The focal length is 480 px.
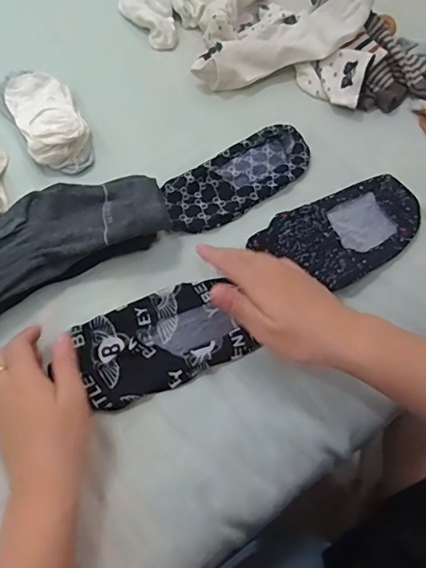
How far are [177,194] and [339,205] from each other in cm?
17.1

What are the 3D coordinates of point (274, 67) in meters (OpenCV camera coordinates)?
(0.079, -0.275, 0.581)

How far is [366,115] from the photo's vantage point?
22.75 inches

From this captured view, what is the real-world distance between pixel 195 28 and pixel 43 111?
25.9cm

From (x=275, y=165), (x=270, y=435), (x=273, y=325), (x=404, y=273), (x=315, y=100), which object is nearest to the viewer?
(x=273, y=325)

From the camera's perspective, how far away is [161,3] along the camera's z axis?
63.4cm

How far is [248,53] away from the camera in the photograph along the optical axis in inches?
22.48

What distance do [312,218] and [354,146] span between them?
129 mm

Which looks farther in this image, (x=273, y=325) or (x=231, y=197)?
(x=231, y=197)

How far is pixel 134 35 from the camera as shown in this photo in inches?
24.70

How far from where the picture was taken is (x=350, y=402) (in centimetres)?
42.8

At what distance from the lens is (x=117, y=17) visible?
64.8 cm

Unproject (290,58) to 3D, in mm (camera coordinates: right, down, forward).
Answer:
(100, -289, 587)

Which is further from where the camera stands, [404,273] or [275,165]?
[275,165]

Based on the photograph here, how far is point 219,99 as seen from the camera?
23.26 inches

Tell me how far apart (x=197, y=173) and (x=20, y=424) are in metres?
0.293

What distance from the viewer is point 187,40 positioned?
62.5cm

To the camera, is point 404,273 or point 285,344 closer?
point 285,344

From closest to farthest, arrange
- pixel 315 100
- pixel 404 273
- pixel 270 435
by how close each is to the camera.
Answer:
pixel 270 435, pixel 404 273, pixel 315 100

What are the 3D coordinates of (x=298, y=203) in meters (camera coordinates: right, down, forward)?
(0.089, -0.085, 0.500)

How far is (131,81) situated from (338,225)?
327mm

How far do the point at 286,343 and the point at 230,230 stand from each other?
0.161 metres

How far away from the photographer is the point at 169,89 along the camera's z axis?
59.4 cm
